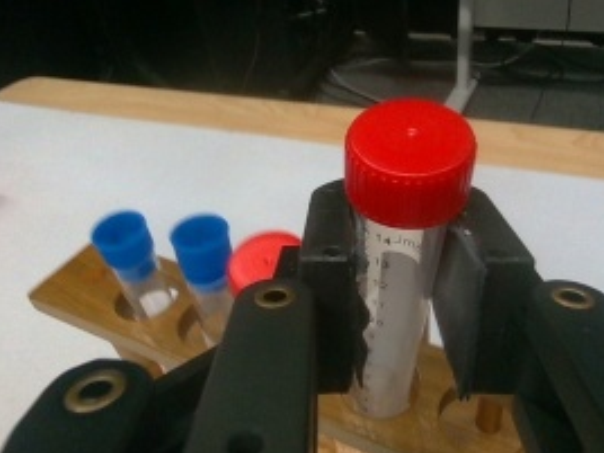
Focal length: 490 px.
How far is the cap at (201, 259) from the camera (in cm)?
13.9
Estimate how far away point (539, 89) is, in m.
1.71
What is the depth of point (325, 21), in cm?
192.2
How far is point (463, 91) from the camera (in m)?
1.68
